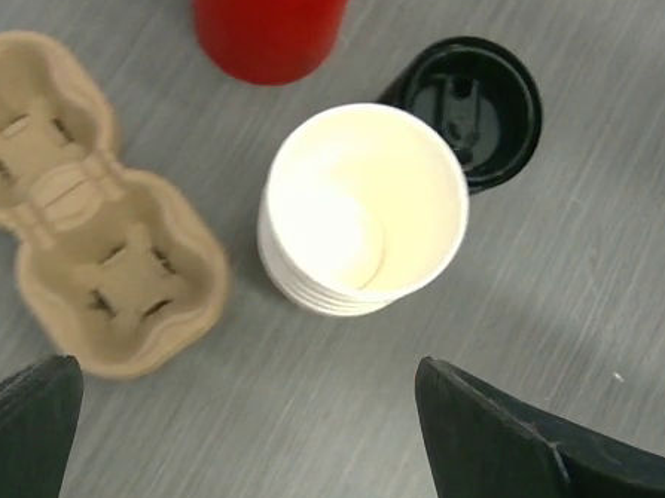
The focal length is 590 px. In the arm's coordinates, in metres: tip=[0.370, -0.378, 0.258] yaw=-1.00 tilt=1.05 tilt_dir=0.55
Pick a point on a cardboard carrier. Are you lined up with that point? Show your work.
Cardboard carrier: pixel (66, 205)
Spot straight below the gripper: (240, 387)
Offset right in the picture: about -0.099 m
Offset up in the picture: about 0.099 m
Picture right, in the arm's axes = (cos(yaw), sin(yaw)) = (cos(-1.00), sin(-1.00)) = (0.540, -0.841)
Picture up, in the arm's axes = (-sin(yaw), cos(yaw)) = (0.841, 0.540)
Move = offset right * picture right + offset up * picture up = -0.099 * (0.540, -0.841) + 0.099 * (0.841, 0.540) = (0.030, 0.137) m
New position = tip + move = (0.370, -0.378) + (0.030, 0.137) = (0.400, -0.241) m
Length of the move = sqrt(0.030^2 + 0.137^2) = 0.140 m
Lined up (within 0.02 m)? 0.140 >= 0.02, so no
